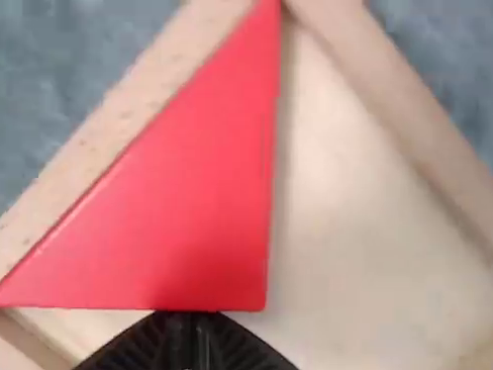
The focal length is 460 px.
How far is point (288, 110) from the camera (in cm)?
11.5
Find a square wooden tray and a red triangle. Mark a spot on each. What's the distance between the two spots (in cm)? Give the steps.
Square wooden tray: at (403, 297), depth ≈ 13.2 cm
Red triangle: at (168, 233), depth ≈ 12.2 cm
Offset across the image ≈ 6.9 cm
Depth offset = 13.2 − 12.2 = 1.0 cm
Straight-line distance = √(offset across the image² + depth offset²) = √(6.9² + 1.0²) = 7.0 cm
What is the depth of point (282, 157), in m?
0.119
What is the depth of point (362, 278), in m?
0.130
